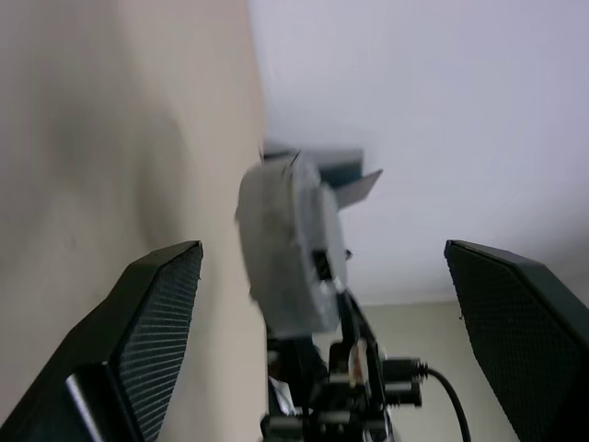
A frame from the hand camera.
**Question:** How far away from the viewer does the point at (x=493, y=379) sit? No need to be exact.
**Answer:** Close to 8 centimeters.

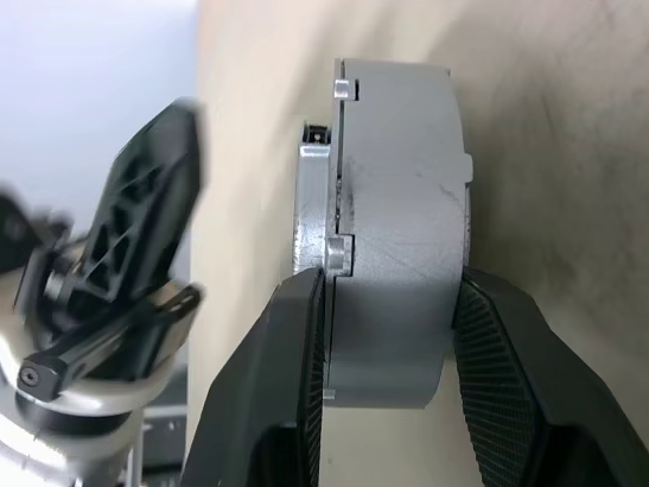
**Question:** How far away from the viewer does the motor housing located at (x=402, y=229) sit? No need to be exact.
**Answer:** Close to 9 centimeters.

